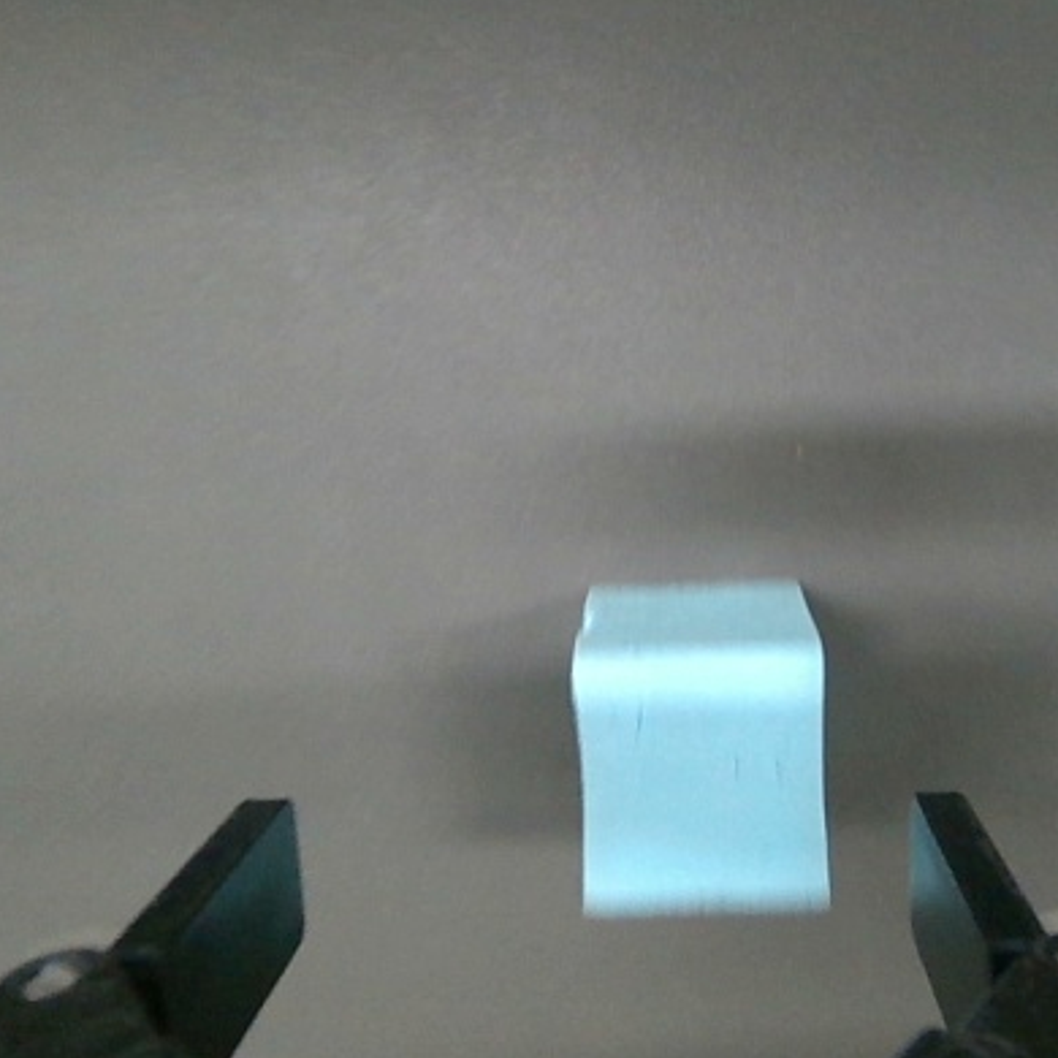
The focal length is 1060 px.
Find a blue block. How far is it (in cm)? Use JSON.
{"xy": [695, 679], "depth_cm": 22.9}
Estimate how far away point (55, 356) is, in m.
0.281
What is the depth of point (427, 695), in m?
0.293
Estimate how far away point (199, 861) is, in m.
0.130
